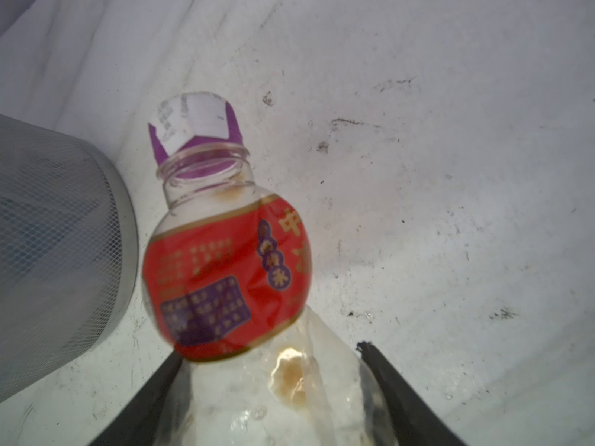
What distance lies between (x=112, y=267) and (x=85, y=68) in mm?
192

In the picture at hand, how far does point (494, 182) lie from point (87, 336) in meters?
0.31

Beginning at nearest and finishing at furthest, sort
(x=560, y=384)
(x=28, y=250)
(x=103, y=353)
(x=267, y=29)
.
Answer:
(x=28, y=250) < (x=560, y=384) < (x=267, y=29) < (x=103, y=353)

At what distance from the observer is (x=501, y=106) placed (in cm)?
15.9

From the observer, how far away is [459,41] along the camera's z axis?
0.531 ft

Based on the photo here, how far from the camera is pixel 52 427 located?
0.830 ft

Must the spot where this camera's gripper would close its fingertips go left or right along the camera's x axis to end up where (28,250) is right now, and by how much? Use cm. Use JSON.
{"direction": "left", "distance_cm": 15.3}

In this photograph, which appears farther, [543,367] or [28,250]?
[543,367]

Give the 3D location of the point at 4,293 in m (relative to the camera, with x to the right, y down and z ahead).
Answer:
(-0.167, 0.038, 0.127)

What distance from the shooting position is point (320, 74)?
0.18m

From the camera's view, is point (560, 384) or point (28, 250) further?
point (560, 384)

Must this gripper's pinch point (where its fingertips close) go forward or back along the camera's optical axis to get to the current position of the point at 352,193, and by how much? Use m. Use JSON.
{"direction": "forward", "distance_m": 0.083}

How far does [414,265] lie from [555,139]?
0.325 feet

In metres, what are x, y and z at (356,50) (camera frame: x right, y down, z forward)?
(0.040, -0.111, 0.174)

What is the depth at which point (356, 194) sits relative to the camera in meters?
0.18

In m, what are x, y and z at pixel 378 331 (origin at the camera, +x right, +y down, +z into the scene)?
(0.053, 0.069, 0.178)

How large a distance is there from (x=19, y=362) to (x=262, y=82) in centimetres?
24.5

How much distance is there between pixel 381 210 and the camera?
0.17 meters

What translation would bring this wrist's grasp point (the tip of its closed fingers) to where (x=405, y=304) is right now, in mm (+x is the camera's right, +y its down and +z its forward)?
(80, 2, 79)

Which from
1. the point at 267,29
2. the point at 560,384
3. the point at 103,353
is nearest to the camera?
the point at 560,384

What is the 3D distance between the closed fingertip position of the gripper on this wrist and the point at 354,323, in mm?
101

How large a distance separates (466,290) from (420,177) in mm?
71

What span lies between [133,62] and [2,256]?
0.593 ft

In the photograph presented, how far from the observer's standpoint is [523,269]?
0.526ft

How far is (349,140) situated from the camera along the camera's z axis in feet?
0.58

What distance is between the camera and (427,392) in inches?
6.84

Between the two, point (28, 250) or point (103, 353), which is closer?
point (28, 250)
